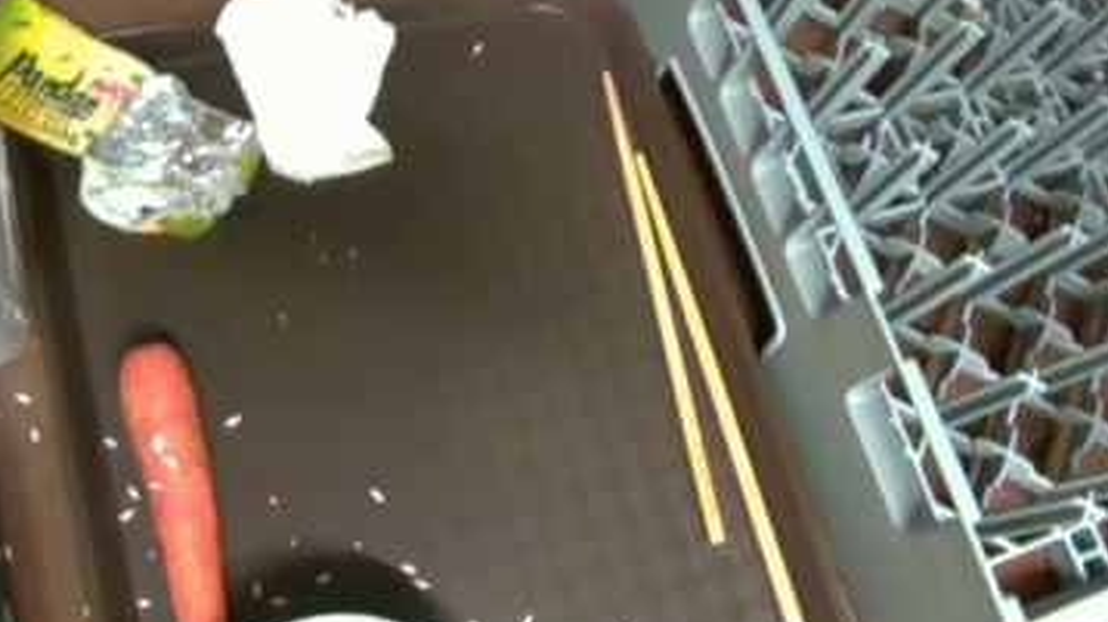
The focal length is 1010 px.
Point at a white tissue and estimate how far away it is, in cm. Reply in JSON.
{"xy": [307, 41], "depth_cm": 45.6}
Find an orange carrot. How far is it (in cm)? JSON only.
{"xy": [156, 388], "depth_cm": 40.1}
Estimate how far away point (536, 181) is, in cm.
48.9
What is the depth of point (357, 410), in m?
0.44
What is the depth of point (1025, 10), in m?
0.57
